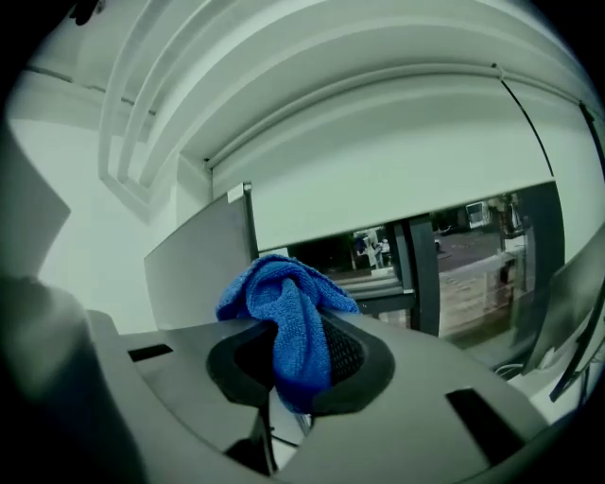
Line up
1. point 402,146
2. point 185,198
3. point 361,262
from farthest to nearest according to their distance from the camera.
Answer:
point 185,198
point 361,262
point 402,146

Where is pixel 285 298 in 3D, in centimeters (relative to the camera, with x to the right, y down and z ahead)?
(-1.0, 3.5, 8.1)

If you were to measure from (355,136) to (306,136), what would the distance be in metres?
0.199

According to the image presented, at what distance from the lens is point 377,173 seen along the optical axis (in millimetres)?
418

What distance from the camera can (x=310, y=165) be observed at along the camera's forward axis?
513mm

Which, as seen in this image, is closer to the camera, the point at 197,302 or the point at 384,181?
the point at 197,302

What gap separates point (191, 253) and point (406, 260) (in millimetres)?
575

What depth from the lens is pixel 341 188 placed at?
470 mm

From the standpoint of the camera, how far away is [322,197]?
19.61 inches

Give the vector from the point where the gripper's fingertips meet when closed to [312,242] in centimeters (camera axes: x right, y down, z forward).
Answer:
(4.3, -4.0, 41.9)

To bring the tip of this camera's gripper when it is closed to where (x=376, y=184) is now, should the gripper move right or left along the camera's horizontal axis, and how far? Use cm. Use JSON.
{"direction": "right", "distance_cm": 24.9}

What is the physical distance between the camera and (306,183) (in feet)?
1.710

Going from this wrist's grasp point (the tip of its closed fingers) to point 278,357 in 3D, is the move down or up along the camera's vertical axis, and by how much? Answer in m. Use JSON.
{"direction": "down", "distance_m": 0.020}

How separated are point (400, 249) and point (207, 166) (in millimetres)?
1108

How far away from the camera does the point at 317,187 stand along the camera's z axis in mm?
506

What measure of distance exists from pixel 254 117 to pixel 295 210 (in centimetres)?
53.1

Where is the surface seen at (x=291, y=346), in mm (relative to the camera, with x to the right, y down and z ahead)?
(-7, 64, 73)

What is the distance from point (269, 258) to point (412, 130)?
2.030 feet

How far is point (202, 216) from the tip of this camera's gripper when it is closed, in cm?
14.2

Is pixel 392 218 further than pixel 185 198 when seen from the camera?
No

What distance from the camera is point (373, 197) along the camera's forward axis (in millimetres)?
428

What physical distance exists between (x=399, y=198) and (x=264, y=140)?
63.8 centimetres

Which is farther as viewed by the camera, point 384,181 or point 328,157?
point 328,157

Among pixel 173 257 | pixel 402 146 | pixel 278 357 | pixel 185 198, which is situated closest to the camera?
pixel 278 357

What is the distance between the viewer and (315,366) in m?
0.075

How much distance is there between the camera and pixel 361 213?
447mm

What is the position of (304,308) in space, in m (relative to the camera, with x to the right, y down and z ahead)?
(0.001, 0.044, 0.084)
